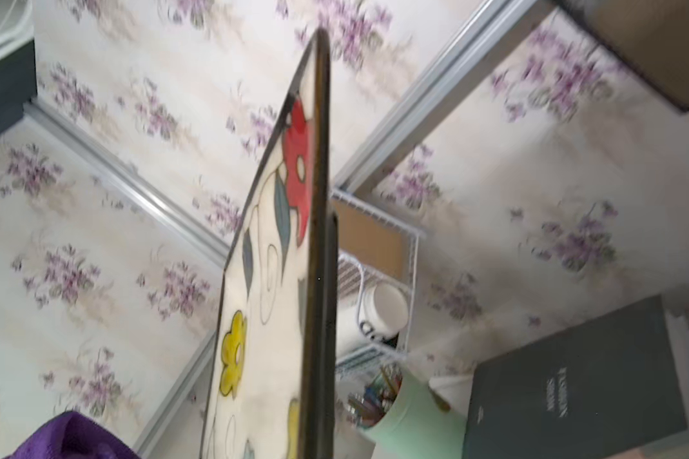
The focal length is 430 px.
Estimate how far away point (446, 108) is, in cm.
51.3
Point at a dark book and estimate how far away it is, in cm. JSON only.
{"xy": [579, 396], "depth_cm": 49.3}
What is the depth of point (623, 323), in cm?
49.9
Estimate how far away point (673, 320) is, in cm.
47.0
